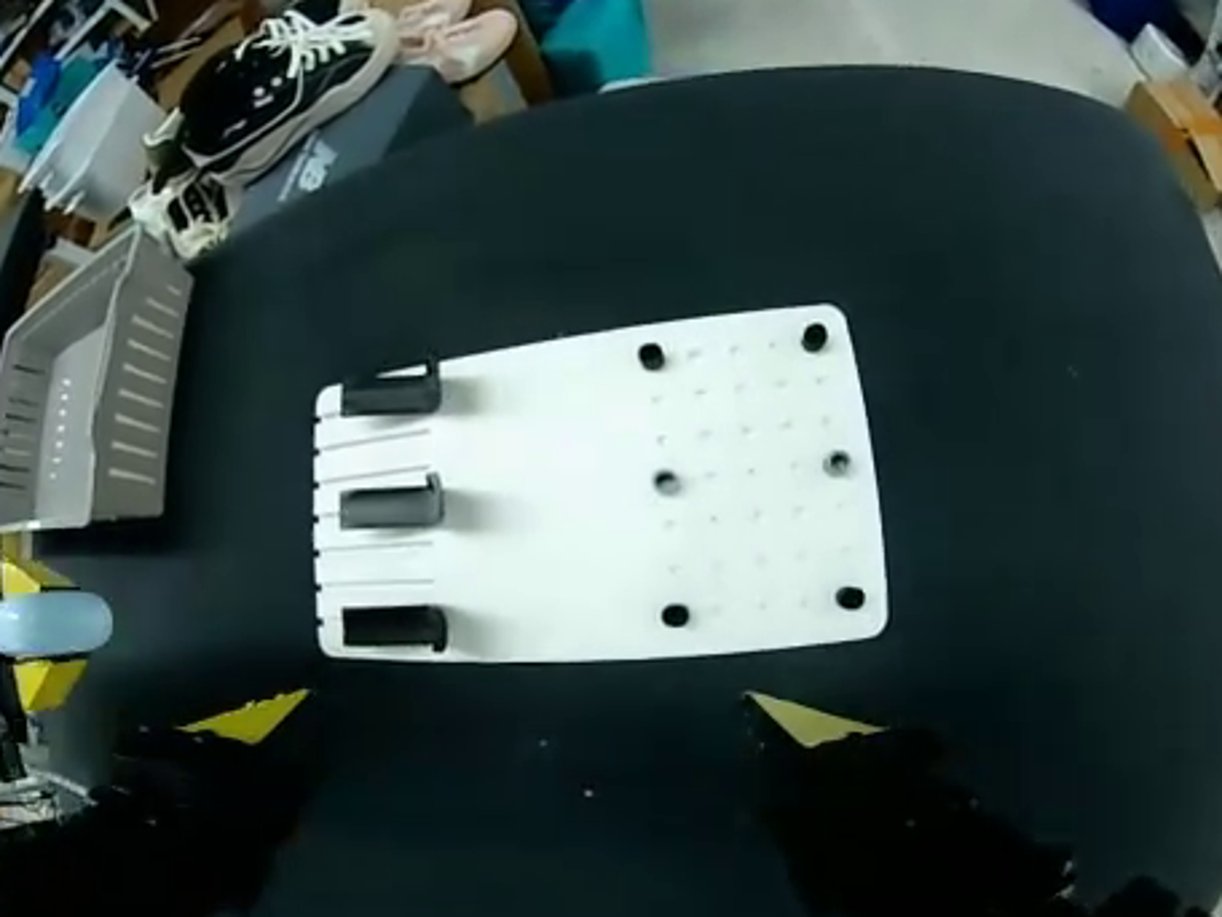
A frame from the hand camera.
Question: Looking at the white board, how wide is it in mm? Roughly is fine.
Answer: around 158 mm

